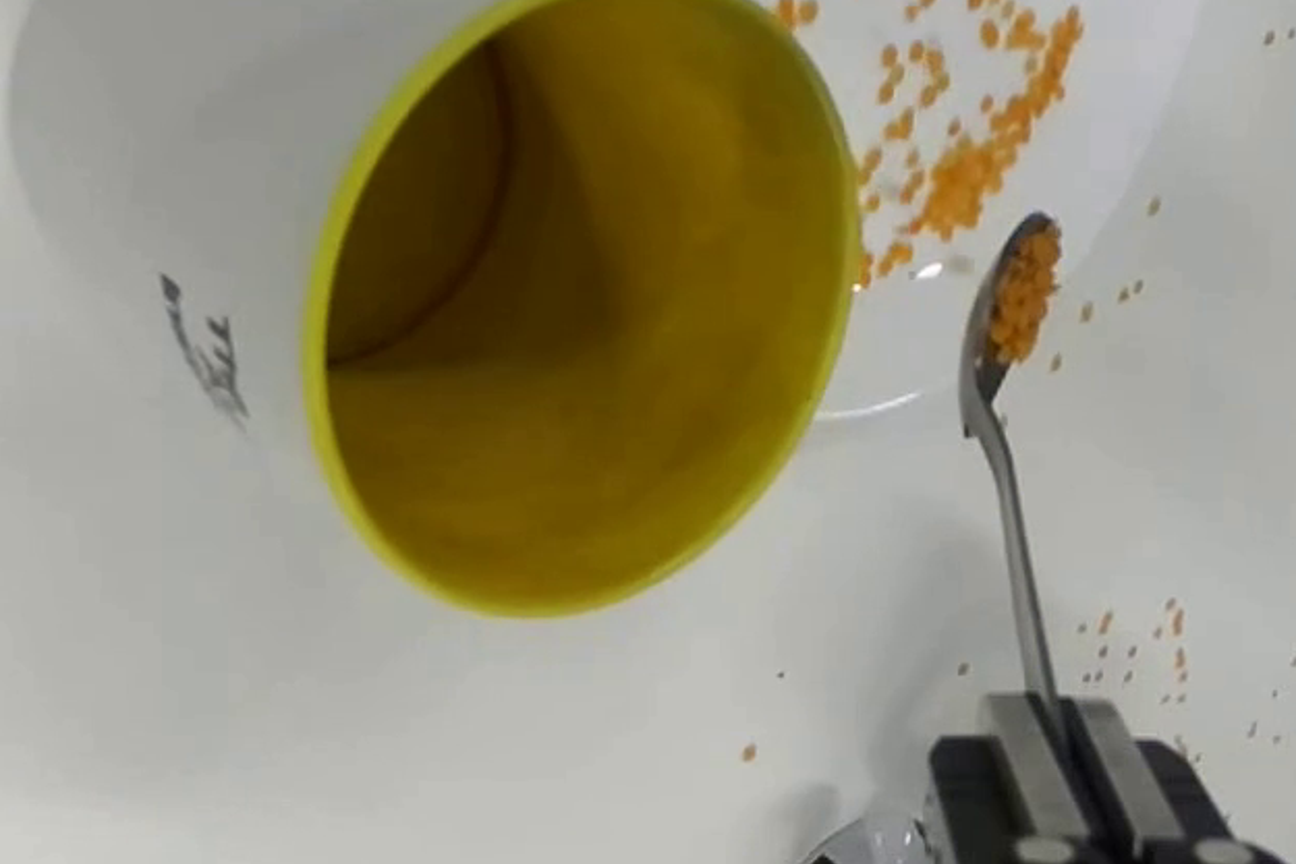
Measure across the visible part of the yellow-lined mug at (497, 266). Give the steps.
True size ≈ 12.1 cm
Edge pixels: (12, 136), (833, 357)
Size in pixels = √((833 − 12)² + (357 − 136)²) = 850 px
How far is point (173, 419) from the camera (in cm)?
24.3
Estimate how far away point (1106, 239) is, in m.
0.396
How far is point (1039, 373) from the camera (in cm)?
40.8
